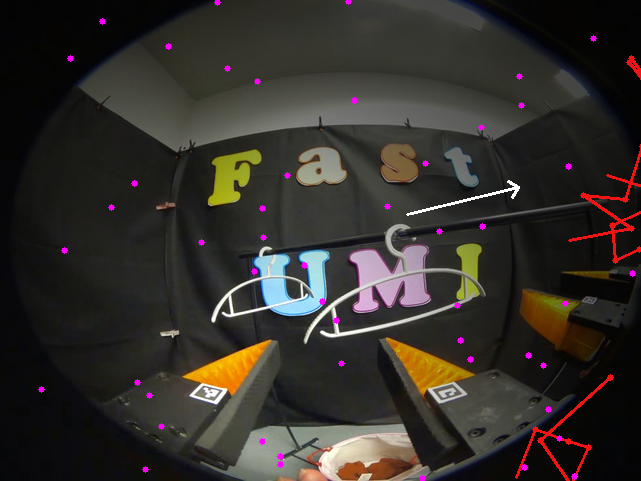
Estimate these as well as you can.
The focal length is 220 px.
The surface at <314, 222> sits 978 mm from the camera.
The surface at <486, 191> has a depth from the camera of 925 mm.
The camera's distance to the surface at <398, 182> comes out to 994 mm.
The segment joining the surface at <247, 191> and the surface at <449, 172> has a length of 1089 mm.
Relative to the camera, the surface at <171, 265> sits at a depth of 849 mm.
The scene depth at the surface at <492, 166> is 935 mm.
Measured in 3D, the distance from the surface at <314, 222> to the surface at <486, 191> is 1013 mm.
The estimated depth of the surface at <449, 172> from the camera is 966 mm.
